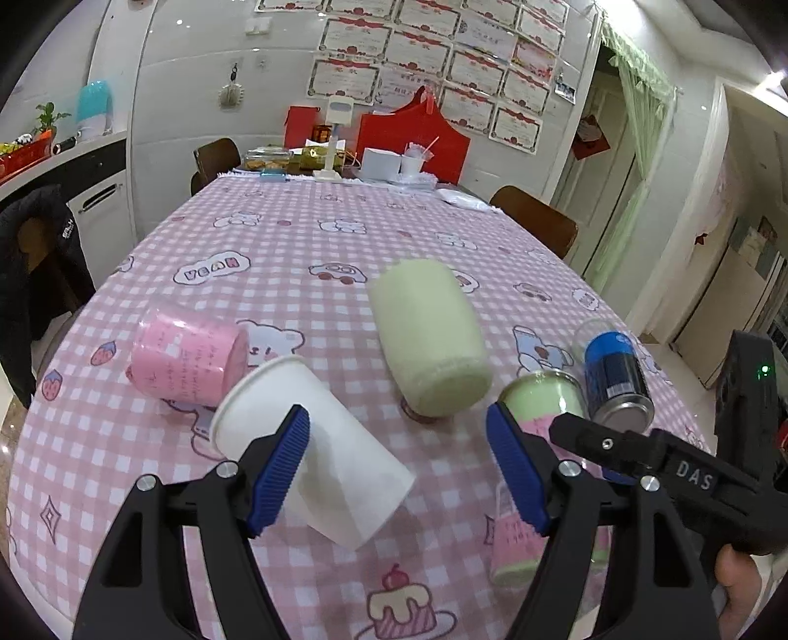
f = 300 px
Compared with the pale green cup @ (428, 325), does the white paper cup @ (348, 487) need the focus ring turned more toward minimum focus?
yes
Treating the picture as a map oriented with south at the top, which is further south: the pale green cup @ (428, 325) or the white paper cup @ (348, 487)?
the pale green cup
